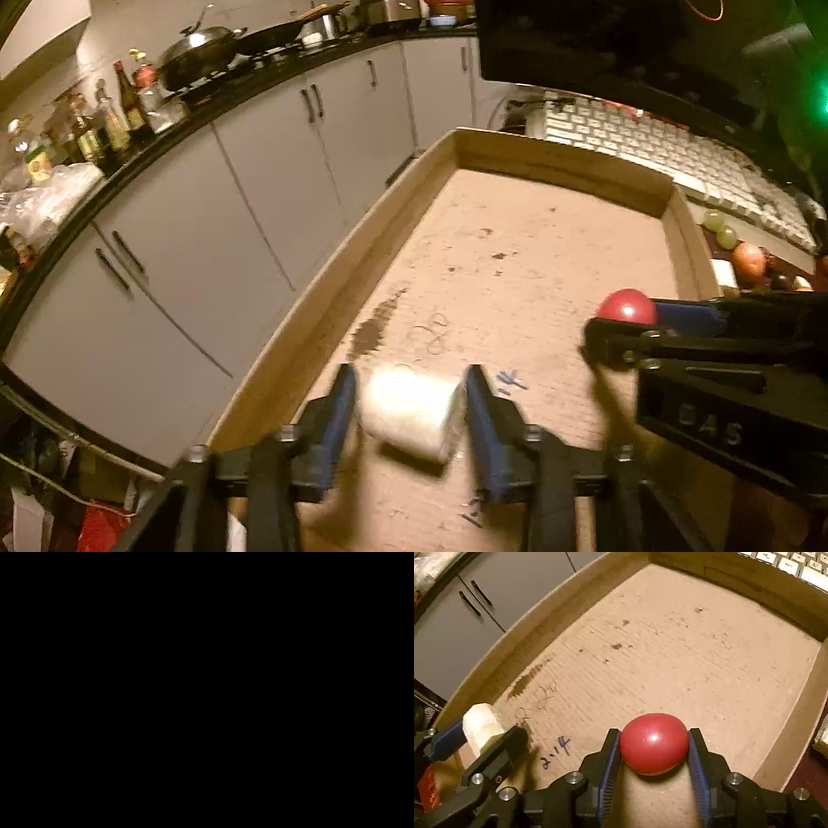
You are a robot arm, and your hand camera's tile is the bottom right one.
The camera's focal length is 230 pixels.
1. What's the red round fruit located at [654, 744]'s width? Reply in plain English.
To fit around the red round fruit located at [654, 744], the fingers should spread 3.3 centimetres.
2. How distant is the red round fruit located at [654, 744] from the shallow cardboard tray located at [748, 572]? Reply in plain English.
The 3D distance between the shallow cardboard tray located at [748, 572] and the red round fruit located at [654, 744] comes to 15.3 centimetres.
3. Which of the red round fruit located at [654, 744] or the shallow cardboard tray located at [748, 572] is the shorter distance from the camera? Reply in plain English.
Of the red round fruit located at [654, 744] and the shallow cardboard tray located at [748, 572], the lower depth value goes to the red round fruit.
